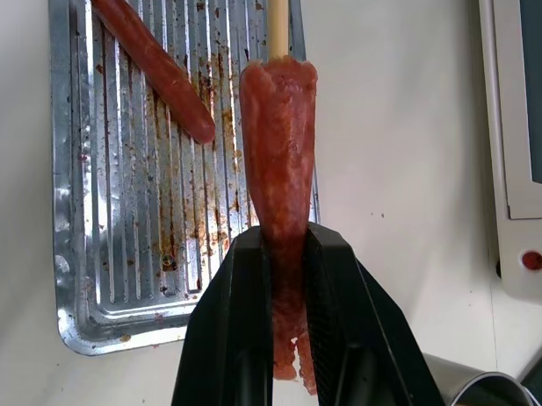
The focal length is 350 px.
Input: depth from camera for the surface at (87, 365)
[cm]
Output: Approximately 17.1 cm.
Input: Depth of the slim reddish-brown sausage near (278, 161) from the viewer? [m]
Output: Around 0.082 m.
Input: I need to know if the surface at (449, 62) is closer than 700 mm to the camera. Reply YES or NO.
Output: YES
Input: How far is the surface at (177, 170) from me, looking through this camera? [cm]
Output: Somewhere near 19.1 cm.
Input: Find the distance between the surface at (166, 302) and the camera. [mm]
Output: Close to 183 mm.
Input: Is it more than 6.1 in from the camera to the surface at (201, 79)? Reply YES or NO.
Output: YES
